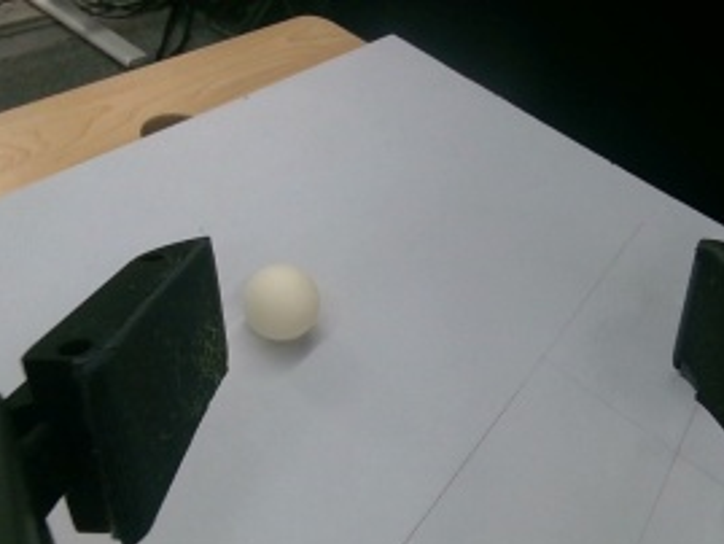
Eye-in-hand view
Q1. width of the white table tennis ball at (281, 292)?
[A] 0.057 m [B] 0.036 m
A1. B

